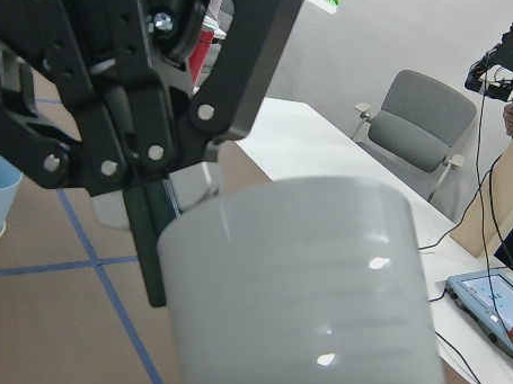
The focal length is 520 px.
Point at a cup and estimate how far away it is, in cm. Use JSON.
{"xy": [307, 323], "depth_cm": 12.7}
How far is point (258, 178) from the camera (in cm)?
96.6
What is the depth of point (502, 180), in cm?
127.2
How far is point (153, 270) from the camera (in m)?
0.171
